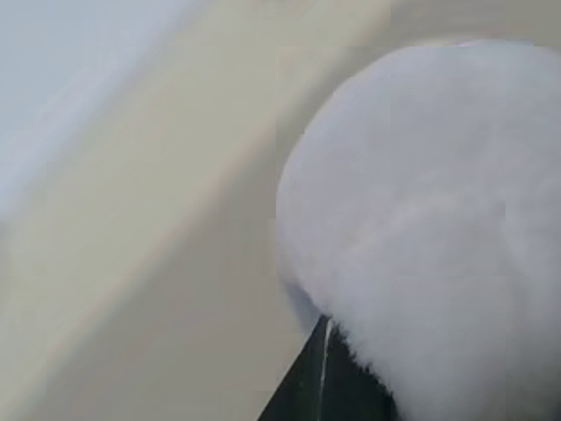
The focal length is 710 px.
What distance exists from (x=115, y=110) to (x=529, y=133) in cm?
45.4

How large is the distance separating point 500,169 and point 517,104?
0.01m

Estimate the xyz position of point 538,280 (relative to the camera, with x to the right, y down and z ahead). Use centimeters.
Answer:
(2.5, 0.7, 6.7)

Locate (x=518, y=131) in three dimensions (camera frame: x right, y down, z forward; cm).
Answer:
(2.7, -0.9, 7.9)

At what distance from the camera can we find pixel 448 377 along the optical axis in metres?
0.07

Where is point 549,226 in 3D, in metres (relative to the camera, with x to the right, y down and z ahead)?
(0.028, 0.002, 0.071)

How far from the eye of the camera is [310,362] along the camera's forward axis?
0.229ft

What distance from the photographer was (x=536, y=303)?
0.217 ft

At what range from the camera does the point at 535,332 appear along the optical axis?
0.214 feet

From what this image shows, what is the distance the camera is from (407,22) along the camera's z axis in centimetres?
31.2

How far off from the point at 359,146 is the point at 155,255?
30.4 cm

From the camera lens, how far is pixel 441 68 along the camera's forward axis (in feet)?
0.28

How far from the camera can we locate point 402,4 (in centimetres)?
32.3

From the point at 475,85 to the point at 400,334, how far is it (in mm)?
33

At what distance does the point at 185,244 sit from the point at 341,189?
0.926 ft

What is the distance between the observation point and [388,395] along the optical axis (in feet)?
0.22

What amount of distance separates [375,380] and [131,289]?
0.33 m

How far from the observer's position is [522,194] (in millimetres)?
73
